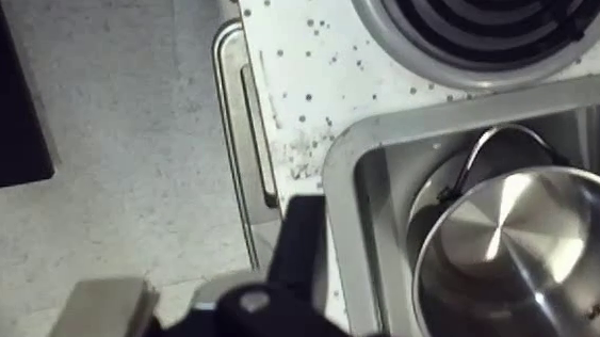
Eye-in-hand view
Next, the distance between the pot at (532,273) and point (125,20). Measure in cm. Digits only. 64.8
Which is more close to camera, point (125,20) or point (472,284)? point (472,284)
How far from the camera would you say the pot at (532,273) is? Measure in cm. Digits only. 44.0
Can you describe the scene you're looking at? I'm looking down at a white counter with a metal sink on the right that holds shiny metal cookware, and a stove burner with dark coils is above it. To the left is a pale grey floor, with a metal handle-like piece along the counter's edge. Parts of my gripper show, blurred, at the bottom.
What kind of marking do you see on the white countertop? It is speckled with scattered small dark dots.
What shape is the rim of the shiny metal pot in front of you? Round, like a circle.
